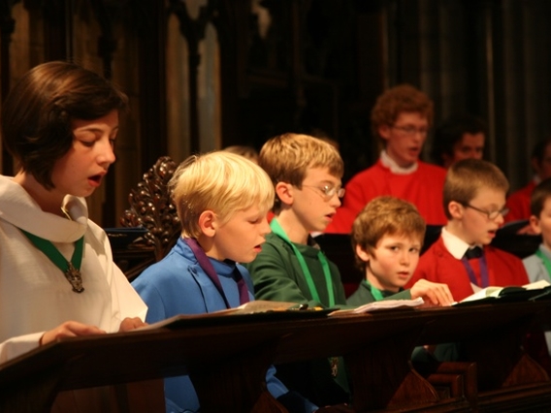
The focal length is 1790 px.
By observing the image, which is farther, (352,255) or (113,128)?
(352,255)

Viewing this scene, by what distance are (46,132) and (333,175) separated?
2.73 m

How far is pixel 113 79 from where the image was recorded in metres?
10.2

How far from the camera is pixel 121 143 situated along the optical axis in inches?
416

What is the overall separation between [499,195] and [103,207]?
2548mm

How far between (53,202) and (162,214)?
183 centimetres

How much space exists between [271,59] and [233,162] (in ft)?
21.6

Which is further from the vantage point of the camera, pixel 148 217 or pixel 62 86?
pixel 148 217

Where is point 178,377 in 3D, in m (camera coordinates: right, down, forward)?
(-0.30, 0.53, 5.57)

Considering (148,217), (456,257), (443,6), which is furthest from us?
(443,6)

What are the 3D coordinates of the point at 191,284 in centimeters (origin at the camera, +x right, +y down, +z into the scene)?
(-26, 25, 564)

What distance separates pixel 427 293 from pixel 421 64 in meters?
8.13

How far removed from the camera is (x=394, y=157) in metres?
10.6

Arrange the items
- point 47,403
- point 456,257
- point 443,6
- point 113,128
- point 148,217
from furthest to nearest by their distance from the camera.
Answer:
point 443,6
point 456,257
point 148,217
point 113,128
point 47,403

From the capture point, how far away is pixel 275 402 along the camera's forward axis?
483 cm

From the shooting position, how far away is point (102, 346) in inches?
155

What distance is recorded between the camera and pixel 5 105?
4605 mm

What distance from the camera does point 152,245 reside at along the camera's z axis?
6.48 metres

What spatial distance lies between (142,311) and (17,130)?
743 millimetres

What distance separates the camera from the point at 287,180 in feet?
23.0

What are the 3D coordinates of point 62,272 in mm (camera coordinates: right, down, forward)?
(-553, 173, 4646)

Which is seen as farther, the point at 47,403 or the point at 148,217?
the point at 148,217

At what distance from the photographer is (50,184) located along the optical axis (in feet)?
15.0
